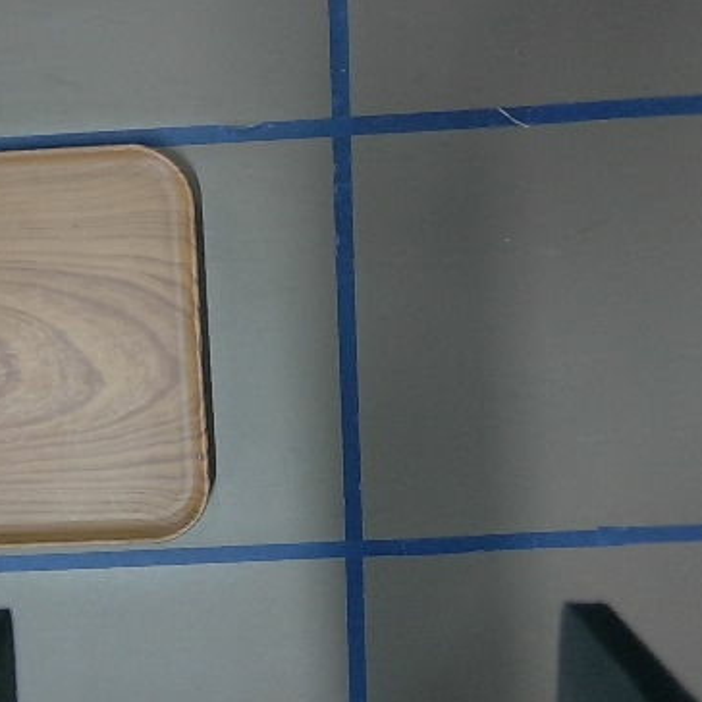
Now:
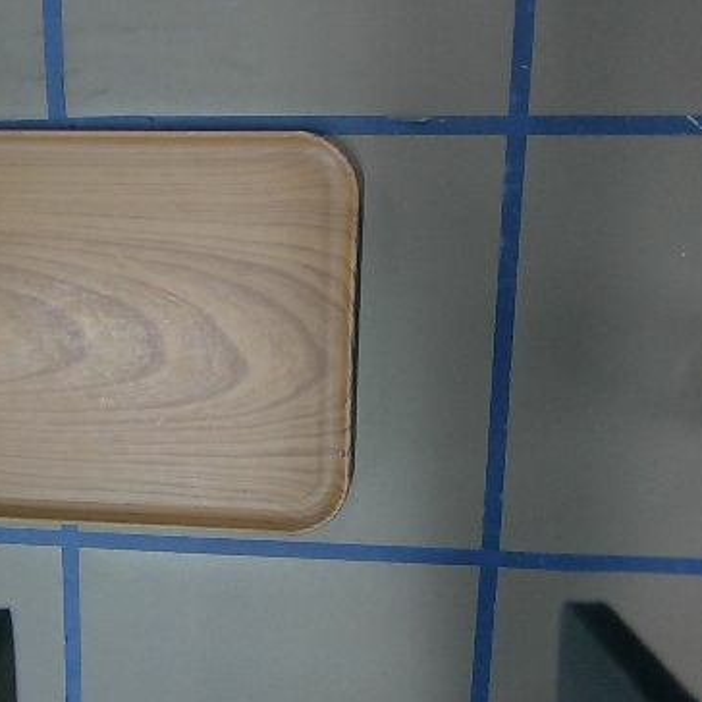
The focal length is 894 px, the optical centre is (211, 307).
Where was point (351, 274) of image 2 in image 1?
[195, 281]
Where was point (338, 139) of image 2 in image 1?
[171, 150]
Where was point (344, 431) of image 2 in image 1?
[200, 435]
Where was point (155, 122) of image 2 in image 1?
out of view
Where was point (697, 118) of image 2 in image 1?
[507, 110]
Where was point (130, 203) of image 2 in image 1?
out of view
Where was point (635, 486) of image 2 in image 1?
[485, 467]
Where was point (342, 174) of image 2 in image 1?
[177, 184]
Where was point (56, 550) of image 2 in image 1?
out of view
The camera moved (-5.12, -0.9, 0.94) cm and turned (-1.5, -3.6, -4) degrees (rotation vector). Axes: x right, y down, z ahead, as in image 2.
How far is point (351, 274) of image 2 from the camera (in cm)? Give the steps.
Same point in image 1: (195, 281)
Lens distortion: small
Corrected for the turn = (195, 281) rotated by (1.5, 3.6, 4) degrees = (254, 258)
Disparity in x = 254 - 351 = -97 px
Pixels from centre = 254 - 211 = 43 px
Depth = (focal length * move right - pixels from centre * move ahead) / disparity = (894 * (-5.12) - 43 * 0.94) / (-97) = (-4577.28 - 40.42) / (-97) = -4617.7 / (-97) = 47.6 cm
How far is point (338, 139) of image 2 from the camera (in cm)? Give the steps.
Same point in image 1: (171, 150)
Lens distortion: small
Corrected for the turn = (171, 150) rotated by (1.5, 3.6, 4) degrees = (239, 125)
Disparity in x = 239 - 338 = -99 px
Pixels from centre = 239 - 211 = 28 px
Depth = (focal length * move right - pixels from centre * move ahead) / disparity = (894 * (-5.12) - 28 * 0.94) / (-99) = (-4577.28 - 26.32) / (-99) = -4603.6 / (-99) = 46.5 cm
